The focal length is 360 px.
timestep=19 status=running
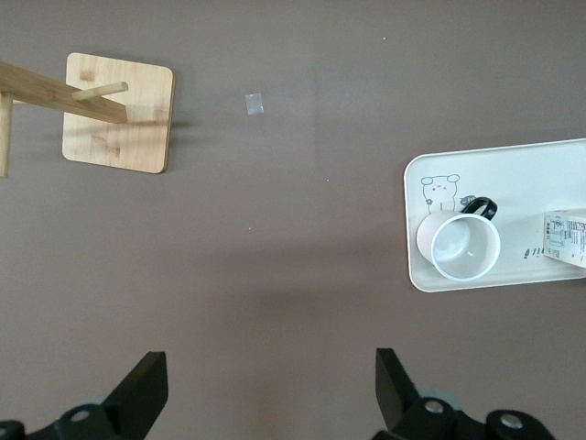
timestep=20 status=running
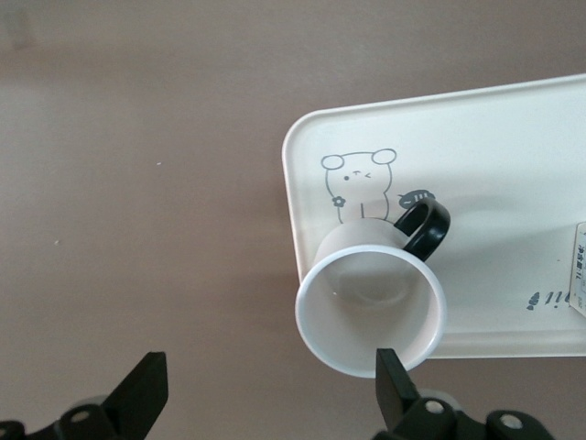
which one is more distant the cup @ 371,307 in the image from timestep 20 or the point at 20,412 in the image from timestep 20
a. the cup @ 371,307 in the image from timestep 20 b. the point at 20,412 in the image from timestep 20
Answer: b
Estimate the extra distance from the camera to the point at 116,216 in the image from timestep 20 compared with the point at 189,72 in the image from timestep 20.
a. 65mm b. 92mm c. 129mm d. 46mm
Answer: d
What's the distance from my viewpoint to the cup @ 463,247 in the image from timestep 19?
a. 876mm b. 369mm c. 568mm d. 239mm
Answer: c
